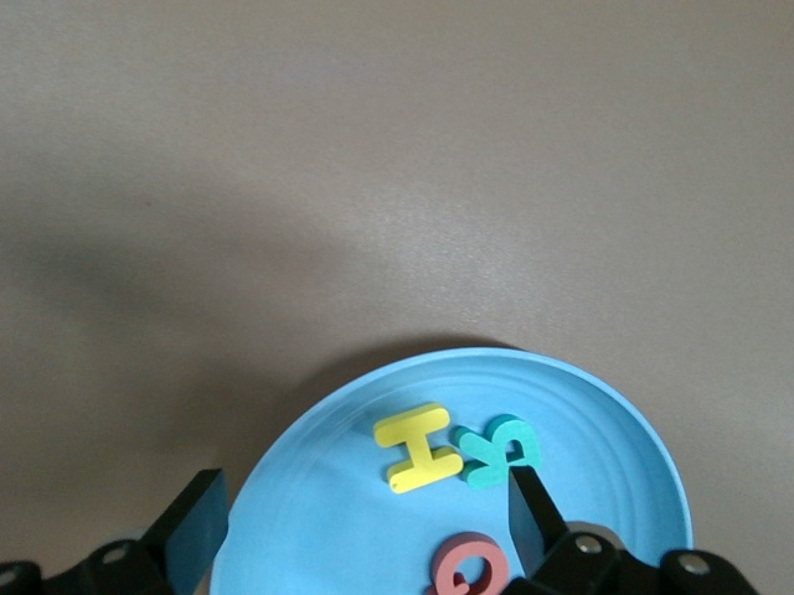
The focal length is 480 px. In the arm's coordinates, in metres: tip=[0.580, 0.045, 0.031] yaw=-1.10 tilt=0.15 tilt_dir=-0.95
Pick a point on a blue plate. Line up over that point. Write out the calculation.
Blue plate: pixel (318, 523)
Spot straight below the gripper: (361, 440)
Offset right in the image ≈ -0.019 m
Offset up in the image ≈ -0.034 m
Image right, in the arm's axes = (cos(yaw), sin(yaw)) = (cos(-1.10), sin(-1.10)) = (0.454, -0.891)
Image up, in the arm's axes = (-sin(yaw), cos(yaw)) = (0.891, 0.454)
Move = offset right · image right + offset up · image up = -0.019 · (0.454, -0.891) + (-0.034) · (0.891, 0.454) = (-0.039, 0.001) m
Target = tip + move = (0.580, 0.045) + (-0.039, 0.001) = (0.541, 0.046) m
Distance to move = √((-0.039)² + 0.001²) = 0.039 m
Lined up already (within 0.02 m)? 0.039 ≥ 0.02, so no
